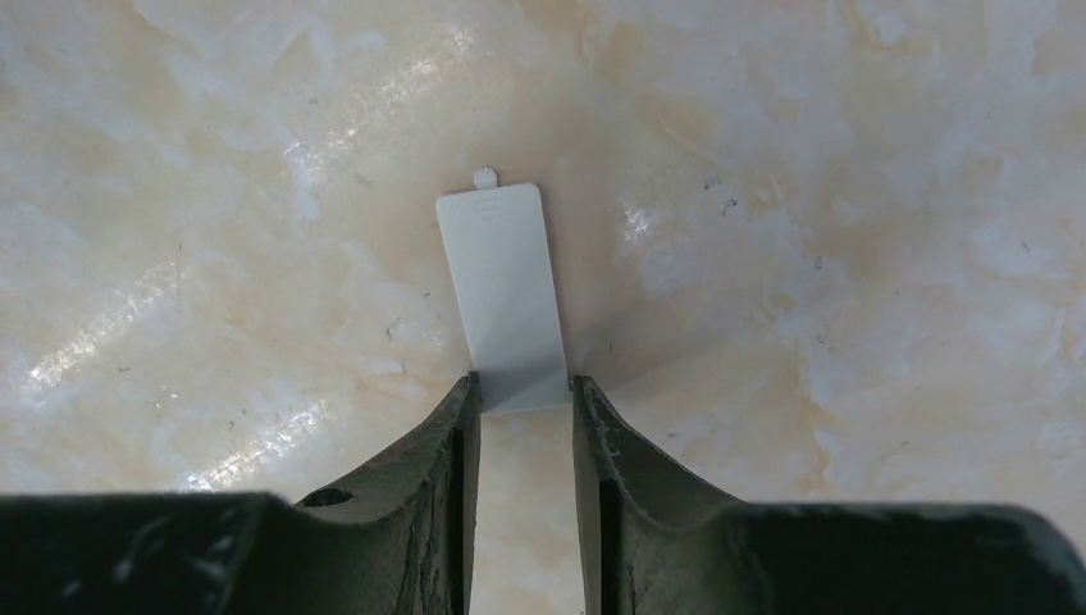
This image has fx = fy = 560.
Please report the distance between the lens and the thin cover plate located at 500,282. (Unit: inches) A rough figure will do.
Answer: 5 inches
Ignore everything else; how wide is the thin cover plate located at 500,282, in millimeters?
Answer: 24 millimeters
